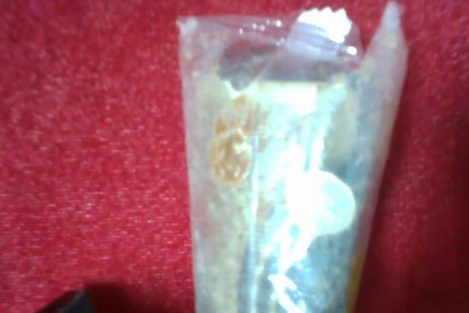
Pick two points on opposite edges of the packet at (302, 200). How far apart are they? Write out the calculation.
Actual span ~ 3.8 cm
Edge pixels: (191, 208), (375, 196)
Span in the image = sqrt((375 - 191)**2 + (208 - 196)**2) = 184 px
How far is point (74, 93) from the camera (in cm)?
12.2
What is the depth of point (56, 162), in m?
0.12
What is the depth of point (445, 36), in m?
0.12
